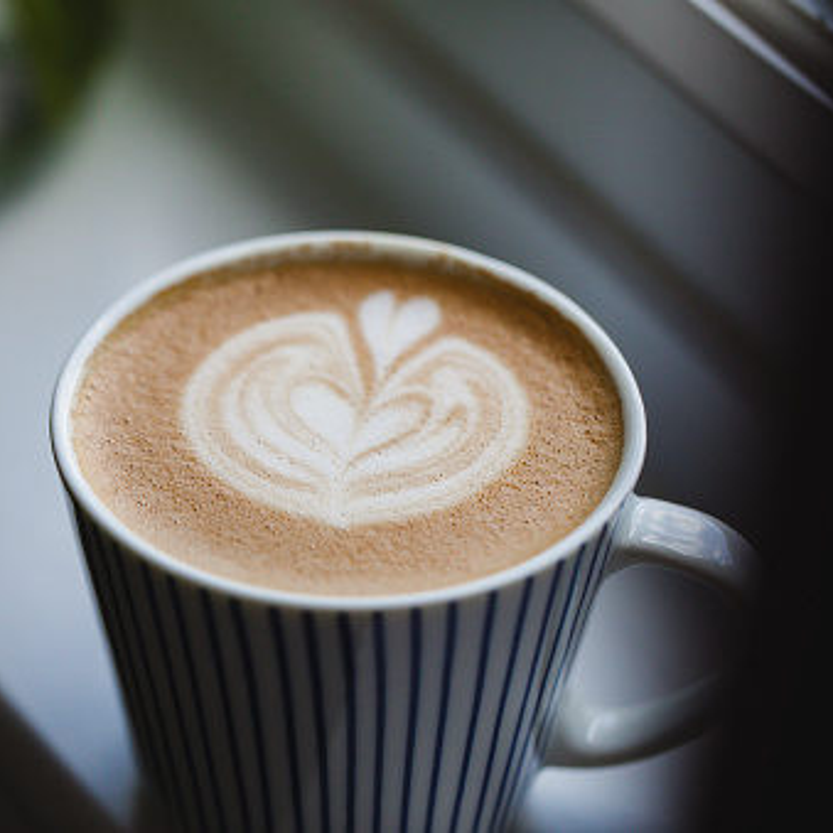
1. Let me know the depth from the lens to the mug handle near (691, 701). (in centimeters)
28.0 cm
